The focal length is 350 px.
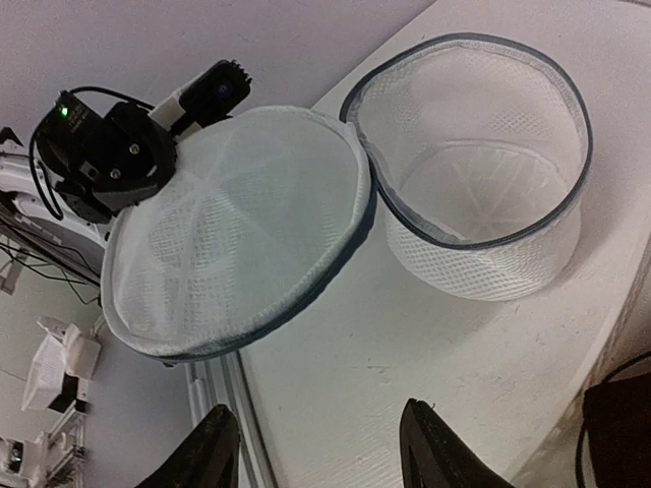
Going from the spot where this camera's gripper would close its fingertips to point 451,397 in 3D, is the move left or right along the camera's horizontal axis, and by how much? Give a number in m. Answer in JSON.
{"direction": "right", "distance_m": 0.096}

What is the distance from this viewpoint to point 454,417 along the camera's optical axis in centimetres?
21.8

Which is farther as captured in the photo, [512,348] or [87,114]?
[87,114]

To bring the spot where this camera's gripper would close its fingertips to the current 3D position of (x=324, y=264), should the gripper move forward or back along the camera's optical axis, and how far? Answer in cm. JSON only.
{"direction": "forward", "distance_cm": 3.7}

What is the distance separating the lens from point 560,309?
20.6 cm

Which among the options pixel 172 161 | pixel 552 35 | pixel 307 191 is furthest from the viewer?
pixel 552 35

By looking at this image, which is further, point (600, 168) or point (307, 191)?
point (600, 168)

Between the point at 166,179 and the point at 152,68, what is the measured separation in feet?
1.52

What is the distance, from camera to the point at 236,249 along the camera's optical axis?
143mm

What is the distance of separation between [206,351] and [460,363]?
0.623 ft

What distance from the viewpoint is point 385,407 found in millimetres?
256

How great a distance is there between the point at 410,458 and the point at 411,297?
21.4cm

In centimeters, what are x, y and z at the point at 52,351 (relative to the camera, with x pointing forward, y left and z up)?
(95.0, 94.0, -37.5)

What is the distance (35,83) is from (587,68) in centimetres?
80.2

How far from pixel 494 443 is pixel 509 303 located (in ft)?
0.34

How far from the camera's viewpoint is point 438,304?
10.81 inches

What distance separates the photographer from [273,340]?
37.6cm

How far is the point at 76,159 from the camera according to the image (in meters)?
0.20

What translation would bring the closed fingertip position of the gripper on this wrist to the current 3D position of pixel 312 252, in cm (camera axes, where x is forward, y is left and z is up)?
(4.0, 0.3, 4.8)

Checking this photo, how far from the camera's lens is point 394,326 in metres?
0.29

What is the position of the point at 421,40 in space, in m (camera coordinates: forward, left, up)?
(0.514, -0.177, 0.352)

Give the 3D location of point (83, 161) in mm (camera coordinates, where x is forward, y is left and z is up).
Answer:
(207, 168, 60)

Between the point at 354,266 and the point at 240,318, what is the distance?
0.23 m

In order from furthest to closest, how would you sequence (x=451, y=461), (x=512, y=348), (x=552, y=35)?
(x=552, y=35)
(x=512, y=348)
(x=451, y=461)

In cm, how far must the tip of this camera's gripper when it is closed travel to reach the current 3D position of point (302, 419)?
23.1

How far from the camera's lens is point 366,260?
0.35m
